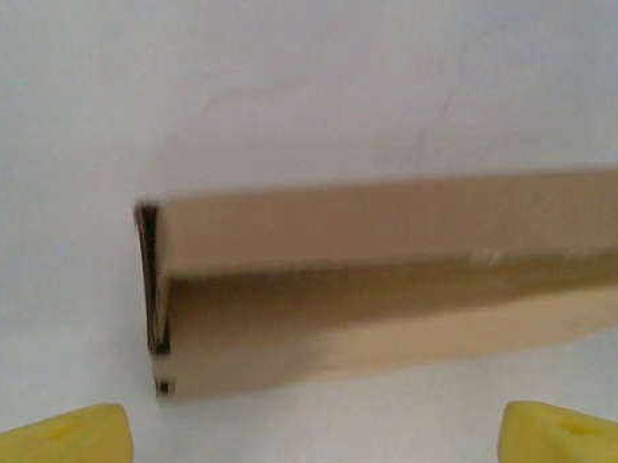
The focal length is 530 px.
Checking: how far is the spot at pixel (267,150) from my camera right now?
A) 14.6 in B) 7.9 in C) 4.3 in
A) 14.6 in

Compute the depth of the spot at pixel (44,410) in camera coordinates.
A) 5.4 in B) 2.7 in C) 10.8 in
C) 10.8 in

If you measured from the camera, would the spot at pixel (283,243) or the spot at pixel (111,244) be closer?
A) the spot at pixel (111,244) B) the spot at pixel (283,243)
B) the spot at pixel (283,243)

